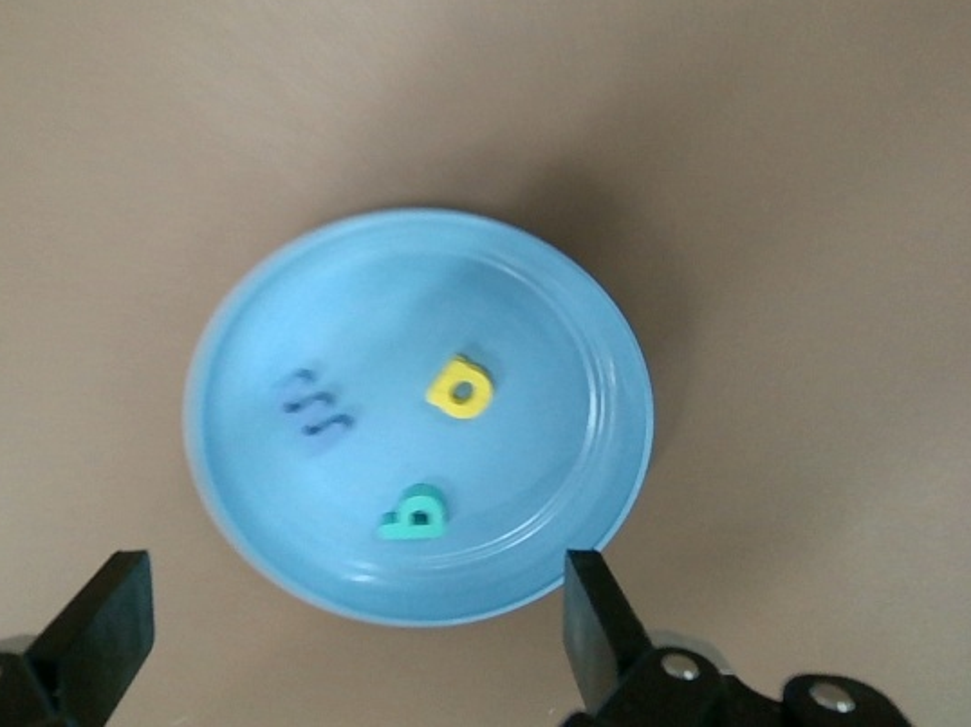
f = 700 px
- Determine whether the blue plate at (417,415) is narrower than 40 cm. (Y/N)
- Y.
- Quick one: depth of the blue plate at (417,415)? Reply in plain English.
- Along the camera's viewing axis, the blue plate at (417,415) is 321 mm out.
